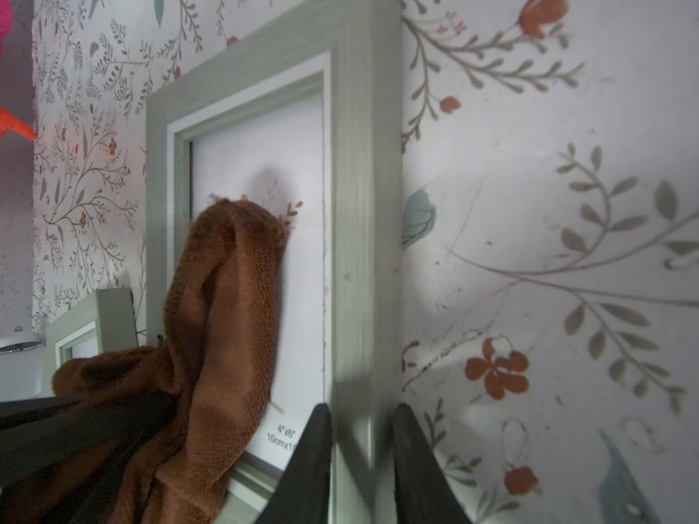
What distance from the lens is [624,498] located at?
0.069 m

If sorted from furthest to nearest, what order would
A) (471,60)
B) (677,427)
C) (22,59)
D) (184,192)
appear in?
1. (22,59)
2. (184,192)
3. (471,60)
4. (677,427)

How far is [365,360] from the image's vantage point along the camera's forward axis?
9.1cm

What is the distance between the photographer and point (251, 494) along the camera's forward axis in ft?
0.438

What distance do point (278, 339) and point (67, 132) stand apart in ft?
1.142

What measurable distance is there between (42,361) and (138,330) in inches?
9.53

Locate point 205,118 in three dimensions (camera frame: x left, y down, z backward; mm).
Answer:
(69, -64, -143)

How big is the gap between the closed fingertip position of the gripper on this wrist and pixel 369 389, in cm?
1.4

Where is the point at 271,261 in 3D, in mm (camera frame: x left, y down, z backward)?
(31, 0, -119)

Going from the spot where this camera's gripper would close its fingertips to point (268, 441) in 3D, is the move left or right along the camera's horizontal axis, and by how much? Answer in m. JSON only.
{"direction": "left", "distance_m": 0.040}

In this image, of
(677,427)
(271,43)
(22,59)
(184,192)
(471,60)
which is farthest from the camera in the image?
(22,59)

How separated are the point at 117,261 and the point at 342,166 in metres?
0.230

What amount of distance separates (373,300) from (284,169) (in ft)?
0.221

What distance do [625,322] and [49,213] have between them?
501 mm

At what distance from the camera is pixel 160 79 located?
196mm

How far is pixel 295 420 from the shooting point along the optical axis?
12.4cm

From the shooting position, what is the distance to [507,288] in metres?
0.082

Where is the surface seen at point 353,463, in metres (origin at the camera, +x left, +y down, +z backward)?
(-0.001, 0.059, -0.093)

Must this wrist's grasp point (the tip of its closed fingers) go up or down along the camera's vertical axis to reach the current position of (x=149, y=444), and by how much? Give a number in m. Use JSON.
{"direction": "down", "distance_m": 0.024}

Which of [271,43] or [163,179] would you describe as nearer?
[271,43]

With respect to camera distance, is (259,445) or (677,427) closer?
(677,427)

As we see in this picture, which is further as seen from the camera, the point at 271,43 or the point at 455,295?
the point at 271,43

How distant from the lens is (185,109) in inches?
6.06

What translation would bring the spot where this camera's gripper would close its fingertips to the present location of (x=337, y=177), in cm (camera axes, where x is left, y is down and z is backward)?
(0.9, -7.5, -0.2)

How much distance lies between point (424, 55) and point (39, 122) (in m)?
0.497

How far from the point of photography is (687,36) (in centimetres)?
6.1

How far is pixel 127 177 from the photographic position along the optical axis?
22.9cm
